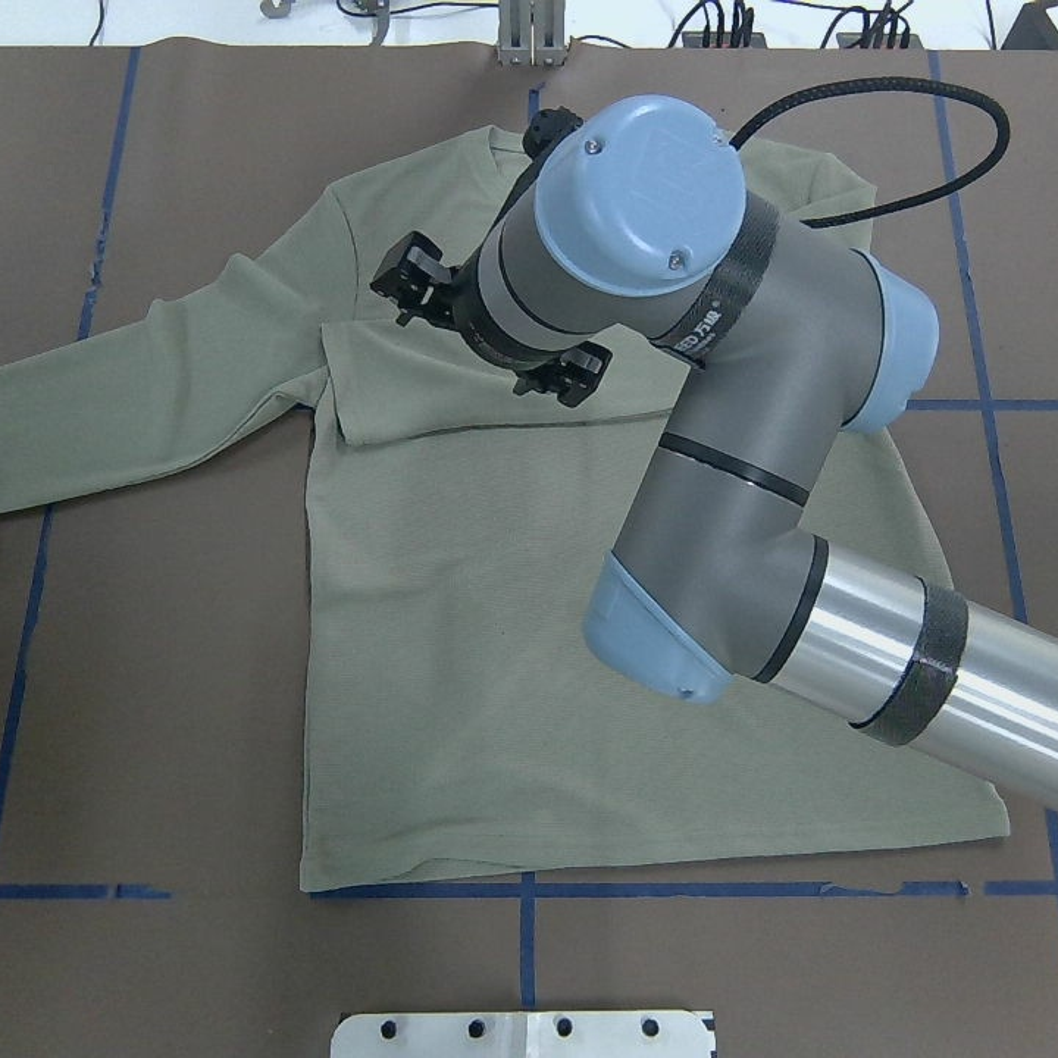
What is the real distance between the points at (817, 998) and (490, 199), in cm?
73.3
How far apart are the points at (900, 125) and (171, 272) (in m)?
0.717
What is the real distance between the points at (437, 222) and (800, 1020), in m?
0.735
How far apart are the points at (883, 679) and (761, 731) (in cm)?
34.9
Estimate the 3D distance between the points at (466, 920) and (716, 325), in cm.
50.0
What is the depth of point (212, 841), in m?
0.765
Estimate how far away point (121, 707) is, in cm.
79.9
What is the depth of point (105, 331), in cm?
92.2
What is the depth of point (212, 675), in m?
0.814
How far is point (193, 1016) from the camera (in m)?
0.727
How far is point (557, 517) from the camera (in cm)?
85.8
